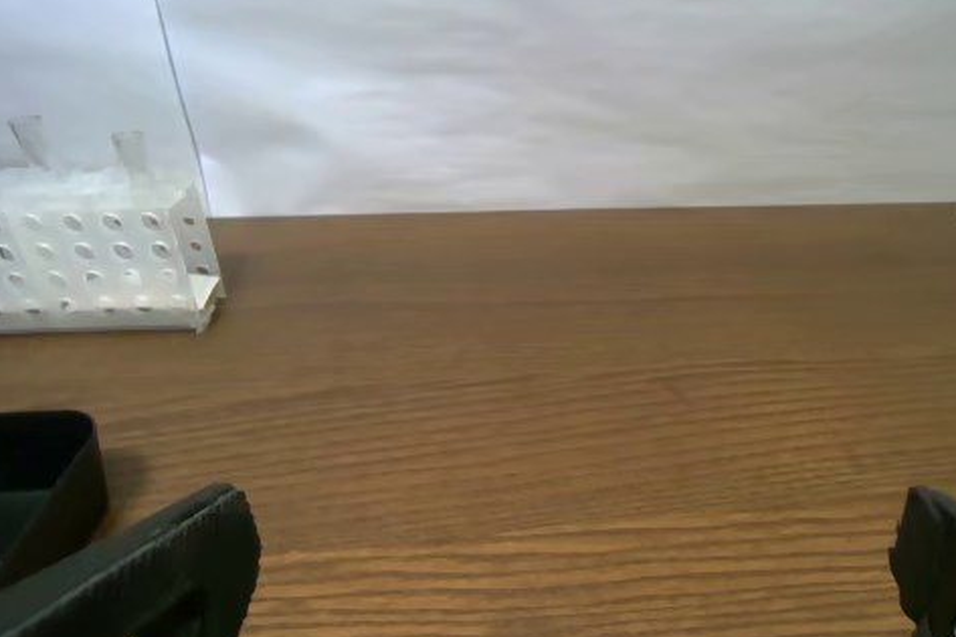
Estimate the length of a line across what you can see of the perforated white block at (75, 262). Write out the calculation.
True span ≈ 9.3 cm
Edge pixels: (73, 181), (77, 328)
Span in the image = √((77 - 73)² + (328 - 181)²) = 147 px
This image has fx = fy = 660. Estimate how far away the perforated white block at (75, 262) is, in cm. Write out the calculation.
Depth = focal length × true span / span in the image = 660 × 9.3 / 147 = 41.8 cm
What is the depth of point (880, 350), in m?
0.45
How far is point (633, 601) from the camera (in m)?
0.28
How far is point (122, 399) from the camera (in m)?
0.37
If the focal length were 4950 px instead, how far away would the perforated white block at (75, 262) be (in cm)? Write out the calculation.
Depth = focal length × true span / span in the image = 4950 × 9.3 / 147 = 313.2 cm
